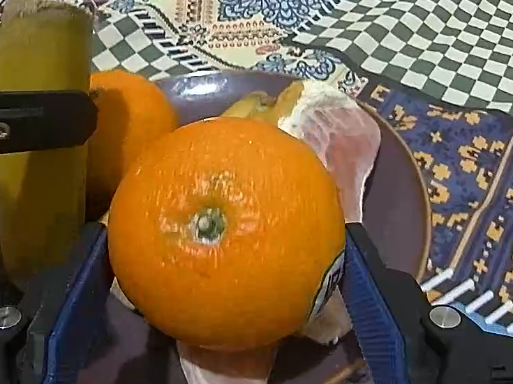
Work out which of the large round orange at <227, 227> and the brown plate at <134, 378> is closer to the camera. The large round orange.
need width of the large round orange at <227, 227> ~5.7 centimeters.
